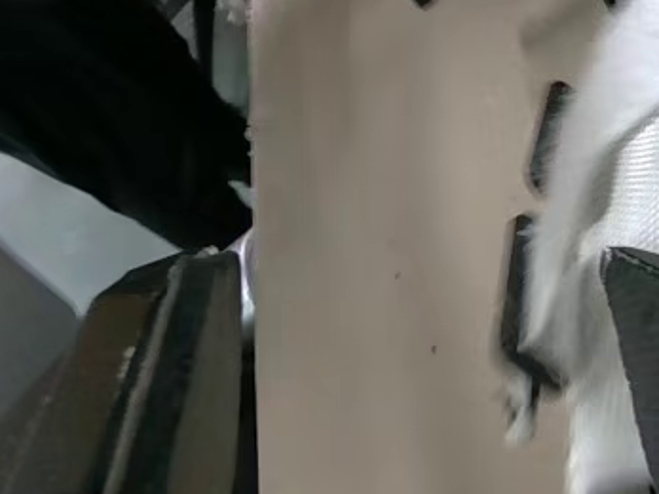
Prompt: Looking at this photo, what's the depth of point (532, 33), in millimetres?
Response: That's 241 millimetres.

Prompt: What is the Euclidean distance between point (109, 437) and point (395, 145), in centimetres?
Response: About 21.3 centimetres, straight-line.

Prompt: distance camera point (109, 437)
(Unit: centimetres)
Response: About 6.2 centimetres.

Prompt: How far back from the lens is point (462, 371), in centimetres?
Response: I'd say 22.0 centimetres.

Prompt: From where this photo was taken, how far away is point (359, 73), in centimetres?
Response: Around 28.9 centimetres.

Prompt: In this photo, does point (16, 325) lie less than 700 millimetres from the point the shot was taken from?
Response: yes

